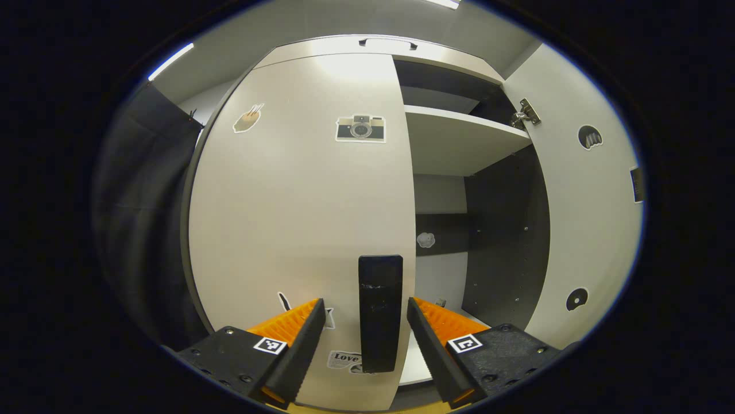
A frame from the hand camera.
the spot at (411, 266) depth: 5.9 in
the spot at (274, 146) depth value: 6.4 in
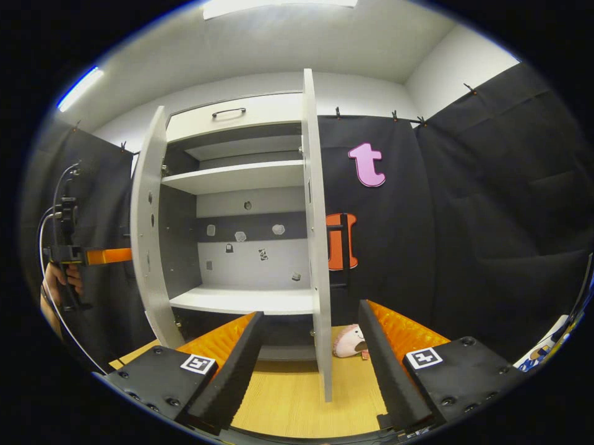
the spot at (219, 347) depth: 3.4 in
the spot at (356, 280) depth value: 29.9 in
